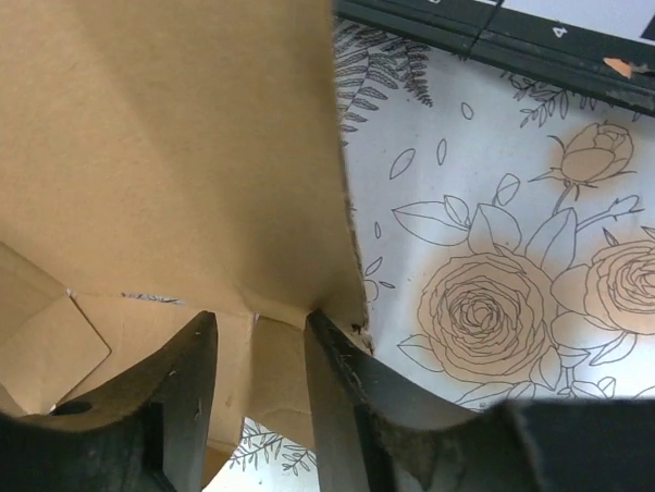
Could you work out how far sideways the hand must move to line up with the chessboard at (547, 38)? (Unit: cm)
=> Right 7.9cm
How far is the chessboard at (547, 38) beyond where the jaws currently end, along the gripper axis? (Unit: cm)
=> About 4.7cm
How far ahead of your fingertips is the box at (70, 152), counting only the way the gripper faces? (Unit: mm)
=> About 11mm
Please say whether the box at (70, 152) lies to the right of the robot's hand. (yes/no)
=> No
